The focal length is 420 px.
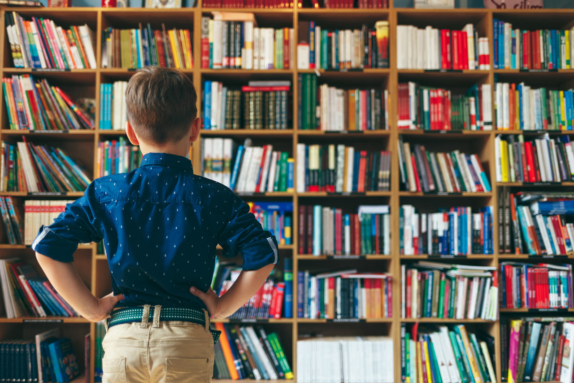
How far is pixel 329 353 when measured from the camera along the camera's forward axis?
251 cm

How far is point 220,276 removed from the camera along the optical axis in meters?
2.59

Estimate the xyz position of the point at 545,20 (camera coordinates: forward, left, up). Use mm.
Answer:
(2742, -1683, 1110)

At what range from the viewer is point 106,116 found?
261 centimetres

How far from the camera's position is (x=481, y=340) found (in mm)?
2668

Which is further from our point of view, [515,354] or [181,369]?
[515,354]

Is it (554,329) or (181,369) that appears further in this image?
(554,329)

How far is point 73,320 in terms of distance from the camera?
253 cm

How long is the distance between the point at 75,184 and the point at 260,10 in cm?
160

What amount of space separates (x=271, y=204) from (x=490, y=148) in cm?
140

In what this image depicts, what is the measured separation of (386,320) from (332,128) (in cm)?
121

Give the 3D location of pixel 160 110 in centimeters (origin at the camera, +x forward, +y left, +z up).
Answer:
(91, 27, 17)

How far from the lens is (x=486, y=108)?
2.62 meters

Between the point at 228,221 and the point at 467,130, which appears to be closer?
the point at 228,221

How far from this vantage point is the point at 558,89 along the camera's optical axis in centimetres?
290

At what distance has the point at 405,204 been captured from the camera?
290 cm

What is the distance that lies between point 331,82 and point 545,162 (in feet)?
4.74

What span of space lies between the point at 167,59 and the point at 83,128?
700 millimetres

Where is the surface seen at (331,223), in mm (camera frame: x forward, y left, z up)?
(2578, -273, -195)

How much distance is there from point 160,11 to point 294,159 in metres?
1.26

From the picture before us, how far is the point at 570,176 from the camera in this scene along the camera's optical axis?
8.58 feet
